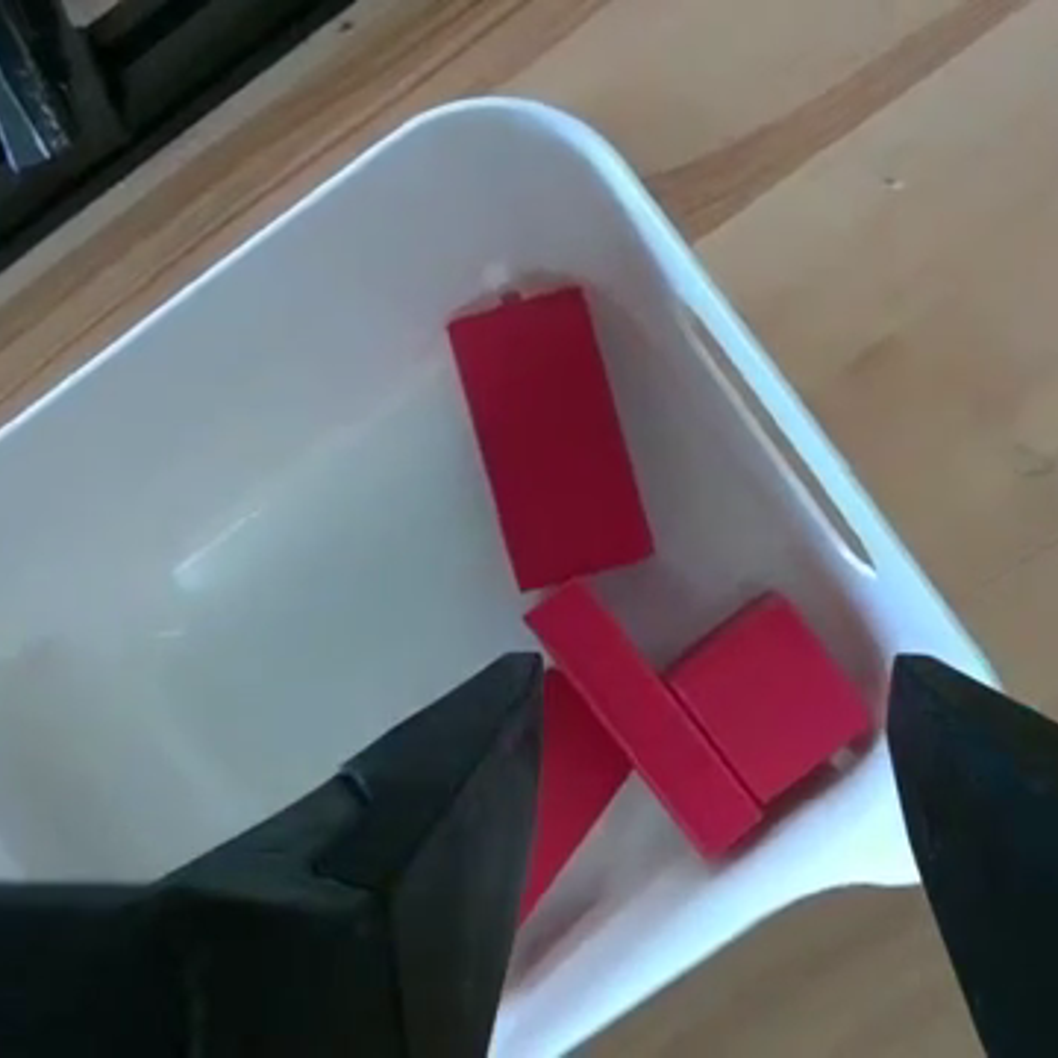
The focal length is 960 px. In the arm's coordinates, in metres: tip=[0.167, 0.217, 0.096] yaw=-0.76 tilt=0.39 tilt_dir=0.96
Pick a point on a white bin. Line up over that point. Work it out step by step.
White bin: at (104, 648)
Going straight down, the gripper lands at: (722, 645)
Offset right in the image ≈ -0.146 m
Offset up in the image ≈ -0.002 m
Image right, in the arm's axes = (cos(yaw), sin(yaw)) = (cos(-0.76), sin(-0.76)) = (0.725, -0.689)
Image up, in the arm's axes = (-sin(yaw), cos(yaw)) = (0.689, 0.725)
Move = offset right × image right + offset up × image up = -0.146 × (0.725, -0.689) + (-0.002) × (0.689, 0.725) = (-0.107, 0.099) m
Target = tip + move = (0.167, 0.217) + (-0.107, 0.099) = (0.060, 0.316) m
Length of the move = √((-0.107)² + 0.099²) = 0.146 m
Lined up already (within 0.02 m)? 0.146 ≥ 0.02, so no
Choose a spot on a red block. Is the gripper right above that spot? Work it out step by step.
Red block: at (568, 504)
Going straight down, the gripper lands at: (722, 645)
Offset right in the image ≈ -0.033 m
Offset up in the image ≈ 0.031 m
Image right, in the arm's axes = (cos(yaw), sin(yaw)) = (cos(-0.76), sin(-0.76)) = (0.725, -0.689)
Image up, in the arm's axes = (-sin(yaw), cos(yaw)) = (0.689, 0.725)
Move = offset right × image right + offset up × image up = -0.033 × (0.725, -0.689) + 0.031 × (0.689, 0.725) = (-0.003, 0.045) m
Target = tip + move = (0.167, 0.217) + (-0.003, 0.045) = (0.164, 0.262) m
Length of the move = √((-0.003)² + 0.045²) = 0.045 m
Lined up (within 0.02 m)? 0.045 ≥ 0.02, so no
